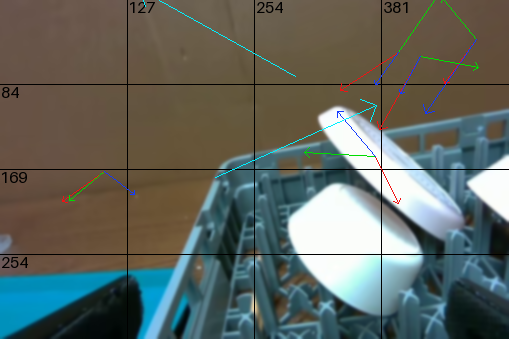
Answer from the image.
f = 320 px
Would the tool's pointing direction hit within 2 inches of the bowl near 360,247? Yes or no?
no
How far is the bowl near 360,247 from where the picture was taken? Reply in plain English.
It's about 8.8 inches away.
